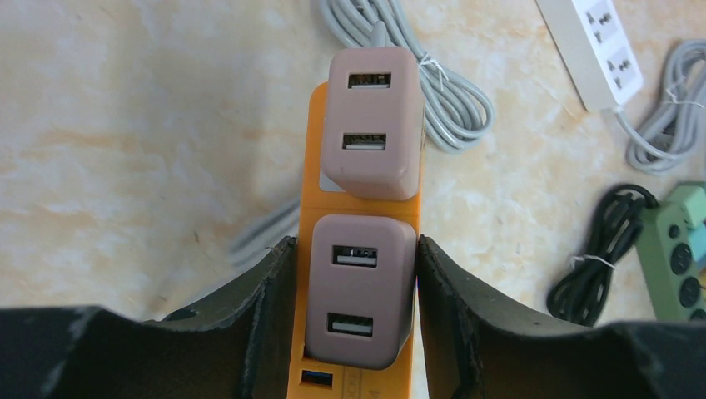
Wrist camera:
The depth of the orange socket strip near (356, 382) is 13 cm.
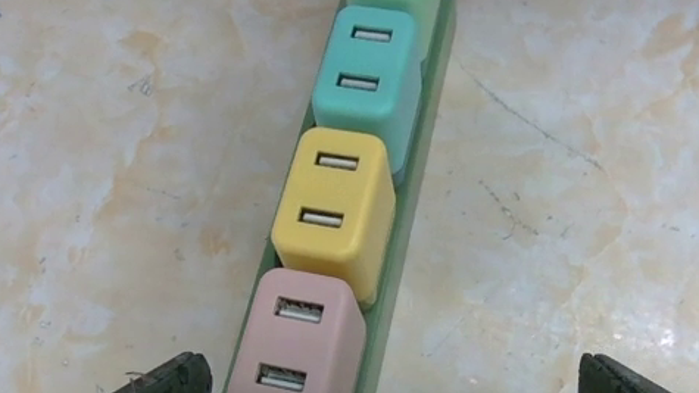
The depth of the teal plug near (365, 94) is 18 cm.
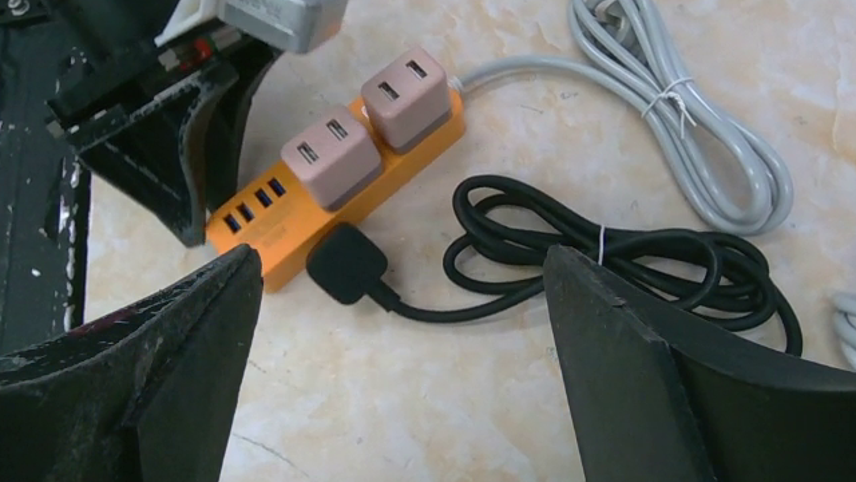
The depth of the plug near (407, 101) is 29 cm.
